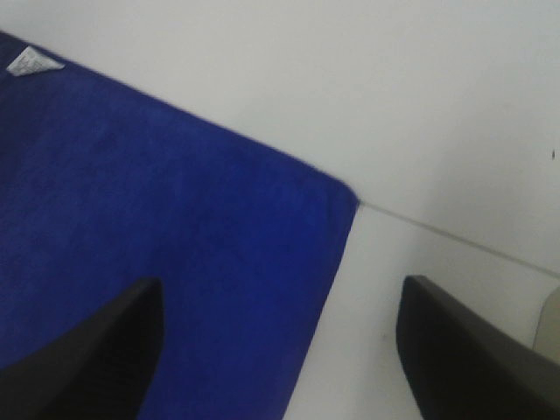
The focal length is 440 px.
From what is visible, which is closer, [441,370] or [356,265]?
[441,370]

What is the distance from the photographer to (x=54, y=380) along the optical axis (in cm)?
7.0

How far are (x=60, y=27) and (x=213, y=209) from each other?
0.20 metres

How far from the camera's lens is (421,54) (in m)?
0.35

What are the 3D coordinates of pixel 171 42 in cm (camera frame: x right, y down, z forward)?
(-8.7, -12.2, 35.3)

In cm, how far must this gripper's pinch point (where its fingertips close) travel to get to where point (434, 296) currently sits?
4.0

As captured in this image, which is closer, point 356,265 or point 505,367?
point 505,367

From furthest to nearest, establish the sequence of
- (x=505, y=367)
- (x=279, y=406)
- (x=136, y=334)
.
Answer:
(x=279, y=406) > (x=136, y=334) > (x=505, y=367)

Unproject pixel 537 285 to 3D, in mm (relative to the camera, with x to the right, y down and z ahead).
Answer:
(174, 61, 298)

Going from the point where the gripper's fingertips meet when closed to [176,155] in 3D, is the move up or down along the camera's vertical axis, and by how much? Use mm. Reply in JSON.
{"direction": "up", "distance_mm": 60}

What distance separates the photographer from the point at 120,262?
11.66 inches

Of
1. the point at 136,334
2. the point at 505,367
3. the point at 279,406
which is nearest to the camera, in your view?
the point at 505,367

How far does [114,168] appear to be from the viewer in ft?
1.04

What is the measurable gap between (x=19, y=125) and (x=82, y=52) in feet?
0.24

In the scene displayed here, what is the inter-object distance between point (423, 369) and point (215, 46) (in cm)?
30.8

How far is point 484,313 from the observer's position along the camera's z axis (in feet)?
0.96

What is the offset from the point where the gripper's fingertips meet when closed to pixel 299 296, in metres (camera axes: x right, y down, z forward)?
(0.013, 0.036, 0.171)

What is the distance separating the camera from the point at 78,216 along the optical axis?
30.5 centimetres

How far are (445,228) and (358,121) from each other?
3.99 inches

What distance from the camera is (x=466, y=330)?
88 millimetres

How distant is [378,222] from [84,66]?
0.831 feet

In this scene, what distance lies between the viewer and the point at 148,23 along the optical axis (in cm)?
35.8

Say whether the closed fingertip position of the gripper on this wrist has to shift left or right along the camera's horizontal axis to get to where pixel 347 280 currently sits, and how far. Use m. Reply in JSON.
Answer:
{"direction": "right", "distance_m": 0.046}

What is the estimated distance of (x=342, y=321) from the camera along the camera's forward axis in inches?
11.44

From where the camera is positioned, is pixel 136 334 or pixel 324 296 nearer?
pixel 136 334

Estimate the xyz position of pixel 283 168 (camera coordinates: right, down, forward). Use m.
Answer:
(0.002, -0.019, 0.319)

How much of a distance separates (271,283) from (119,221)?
114 millimetres
